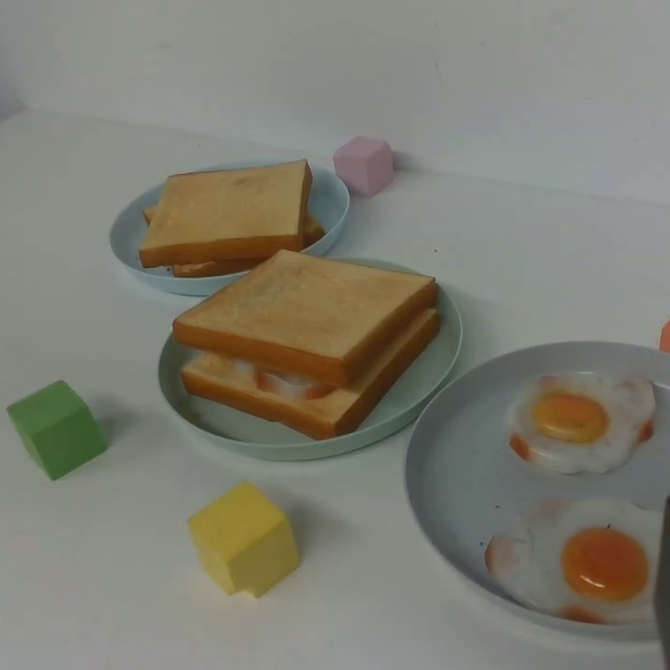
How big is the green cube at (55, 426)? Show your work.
Real size ≈ 4.8 cm
Edge pixels: (36, 392), (78, 465)
Size in the image = √((78 - 36)² + (465 - 392)²) = 84 px
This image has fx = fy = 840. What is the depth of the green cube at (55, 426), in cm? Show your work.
Depth = focal length × real size / size in the image = 840 × 4.8 / 84 = 48.0 cm
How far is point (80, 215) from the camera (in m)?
0.735
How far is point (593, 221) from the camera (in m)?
0.626
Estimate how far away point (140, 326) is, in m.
0.589
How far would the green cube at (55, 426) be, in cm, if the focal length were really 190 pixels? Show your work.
Depth = focal length × real size / size in the image = 190 × 4.8 / 84 = 10.9 cm
